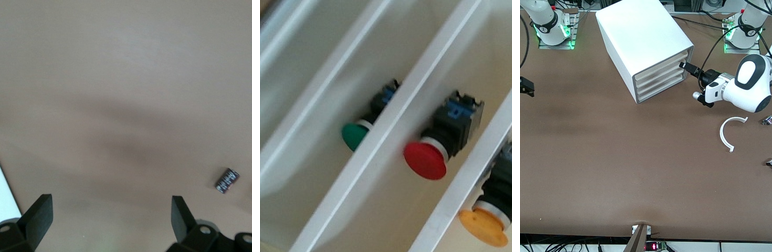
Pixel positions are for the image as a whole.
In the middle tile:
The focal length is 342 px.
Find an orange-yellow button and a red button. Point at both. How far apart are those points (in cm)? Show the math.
Orange-yellow button: pixel (487, 225), depth ≈ 22.1 cm
Red button: pixel (426, 159), depth ≈ 25.7 cm
Difference across the image ≈ 5.7 cm
Depth difference = 25.7 - 22.1 = 3.6 cm
Total distance = √(difference across the image² + depth difference²) = √(5.7² + 3.6²) = 6.7 cm
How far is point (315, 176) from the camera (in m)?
0.302
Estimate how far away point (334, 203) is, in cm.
22.4
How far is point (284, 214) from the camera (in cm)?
28.6
